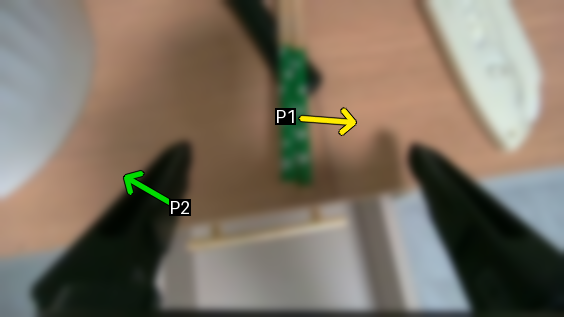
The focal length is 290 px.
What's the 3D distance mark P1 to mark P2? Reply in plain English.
Straight-line distance, mark P1 to mark P2: 14.3 cm.

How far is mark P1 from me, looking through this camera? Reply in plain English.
Mark P1 appears at a camera distance of 18.2 cm.

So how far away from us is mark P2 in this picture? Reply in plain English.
The range from the camera to mark P2 is 17.1 cm.

